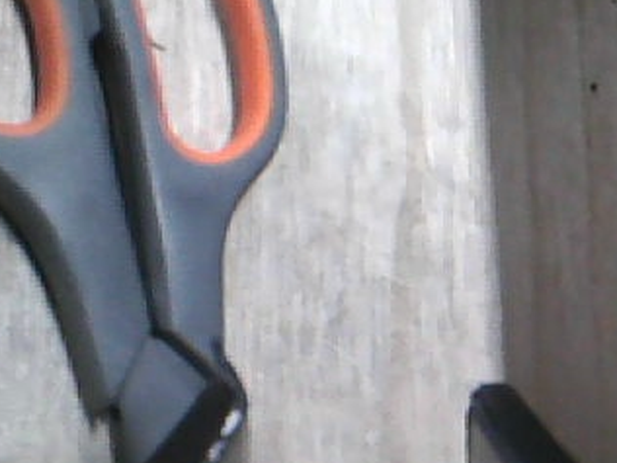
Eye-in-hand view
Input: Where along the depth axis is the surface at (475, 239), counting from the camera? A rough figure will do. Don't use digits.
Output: two hundred thirty-four millimetres
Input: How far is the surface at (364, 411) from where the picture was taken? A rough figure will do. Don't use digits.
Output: two hundred seven millimetres
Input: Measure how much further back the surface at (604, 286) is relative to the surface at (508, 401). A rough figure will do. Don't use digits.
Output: one hundred forty-nine millimetres
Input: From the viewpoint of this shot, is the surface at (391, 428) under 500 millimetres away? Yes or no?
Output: yes
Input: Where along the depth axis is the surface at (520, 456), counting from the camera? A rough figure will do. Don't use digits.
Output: ninety-eight millimetres
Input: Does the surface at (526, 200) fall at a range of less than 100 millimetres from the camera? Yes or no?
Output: no
